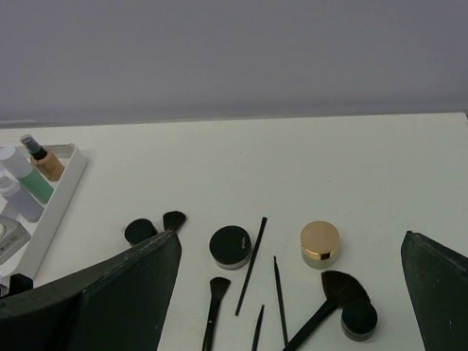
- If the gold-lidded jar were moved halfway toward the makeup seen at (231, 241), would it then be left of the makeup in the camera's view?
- No
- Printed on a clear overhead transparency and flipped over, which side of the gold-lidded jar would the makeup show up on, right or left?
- Right
